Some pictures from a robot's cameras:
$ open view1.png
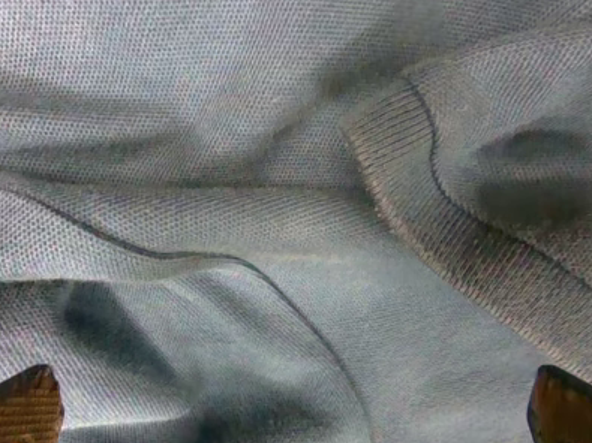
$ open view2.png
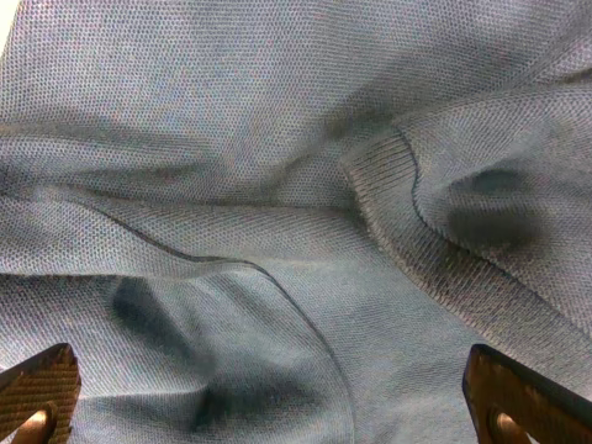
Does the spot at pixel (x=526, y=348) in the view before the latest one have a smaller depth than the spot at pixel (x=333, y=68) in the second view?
No.

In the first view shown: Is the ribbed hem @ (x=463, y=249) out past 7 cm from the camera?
Yes.

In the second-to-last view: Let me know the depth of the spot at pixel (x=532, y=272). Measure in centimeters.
Approximately 11.2 cm.

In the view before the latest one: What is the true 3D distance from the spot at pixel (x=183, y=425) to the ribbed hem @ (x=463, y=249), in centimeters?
Approximately 11.2 cm.

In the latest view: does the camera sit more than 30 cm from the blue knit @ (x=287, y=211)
No.

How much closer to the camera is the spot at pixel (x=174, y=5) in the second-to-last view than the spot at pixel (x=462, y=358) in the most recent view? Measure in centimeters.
5.5 cm.

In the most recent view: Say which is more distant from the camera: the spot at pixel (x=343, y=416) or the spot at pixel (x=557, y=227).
The spot at pixel (x=343, y=416).

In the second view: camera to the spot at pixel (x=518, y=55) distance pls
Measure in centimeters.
Approximately 12.6 cm.

